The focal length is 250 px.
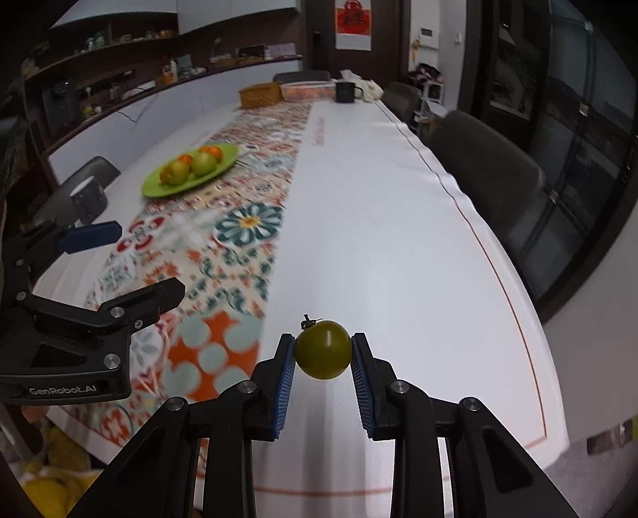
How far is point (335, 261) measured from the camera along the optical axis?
0.261 metres

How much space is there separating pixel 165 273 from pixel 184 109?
190.5 cm

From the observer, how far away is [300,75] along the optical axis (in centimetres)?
113.4

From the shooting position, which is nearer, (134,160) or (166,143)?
(166,143)

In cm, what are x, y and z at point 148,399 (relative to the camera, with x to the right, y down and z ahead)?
(-15.6, 11.2, 15.9)

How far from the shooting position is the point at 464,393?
164 mm

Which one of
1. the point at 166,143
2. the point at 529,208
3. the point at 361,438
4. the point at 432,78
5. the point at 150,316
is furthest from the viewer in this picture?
the point at 432,78

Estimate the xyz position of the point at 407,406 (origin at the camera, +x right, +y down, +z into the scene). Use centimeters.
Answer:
(2.5, 4.0, 6.3)

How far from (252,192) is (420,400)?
363mm

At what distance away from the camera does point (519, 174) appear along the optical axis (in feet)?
0.857

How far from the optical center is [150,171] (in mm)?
490

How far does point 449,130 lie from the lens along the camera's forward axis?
17.07 inches

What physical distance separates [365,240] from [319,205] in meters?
0.090

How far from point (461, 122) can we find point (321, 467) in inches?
24.53

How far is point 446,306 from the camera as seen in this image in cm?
22.0

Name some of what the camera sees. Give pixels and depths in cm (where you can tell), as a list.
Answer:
- wicker basket (261, 95): 81.4 cm
- small olive-green tomato (323, 350): 10.6 cm
- white cloth (379, 199): 33.7 cm
- clear box (307, 90)
- dark mug (345, 92): 79.3 cm

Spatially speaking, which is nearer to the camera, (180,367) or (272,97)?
(180,367)

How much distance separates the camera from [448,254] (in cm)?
26.6
